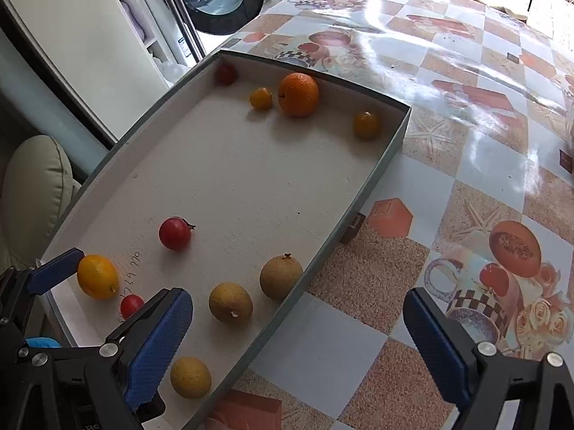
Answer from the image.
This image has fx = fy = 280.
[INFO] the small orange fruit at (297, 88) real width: 0.03 m
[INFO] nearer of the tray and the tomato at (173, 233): The tomato
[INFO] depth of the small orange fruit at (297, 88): 0.20 m
